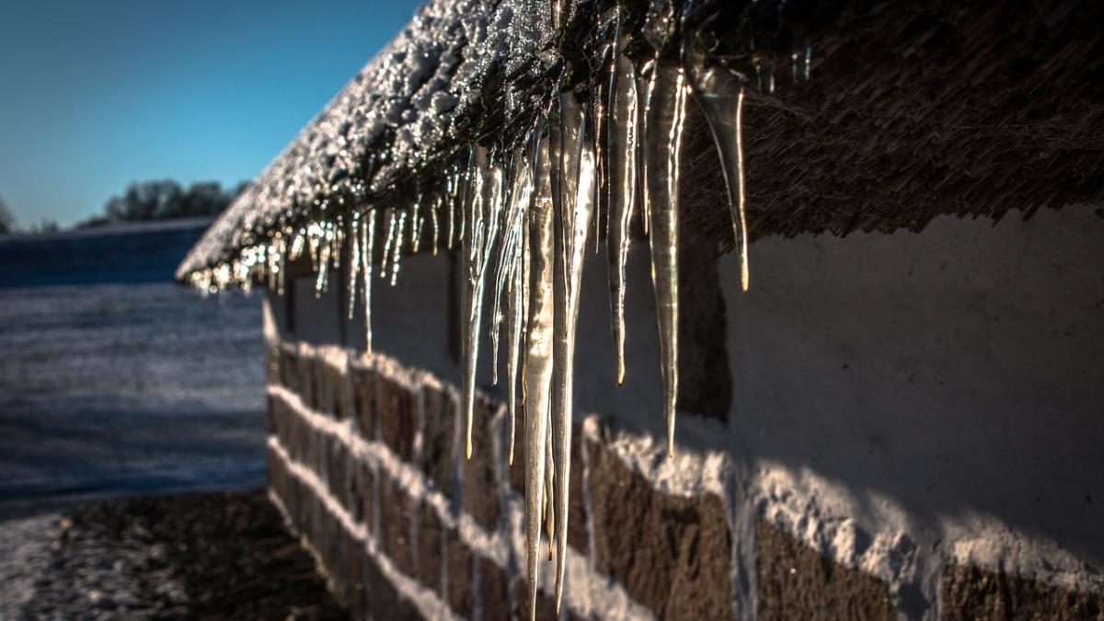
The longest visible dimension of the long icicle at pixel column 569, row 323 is 0.71 metres.
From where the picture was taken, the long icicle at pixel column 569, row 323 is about 1.79 metres away.
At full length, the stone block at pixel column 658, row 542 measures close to 0.47 metres.
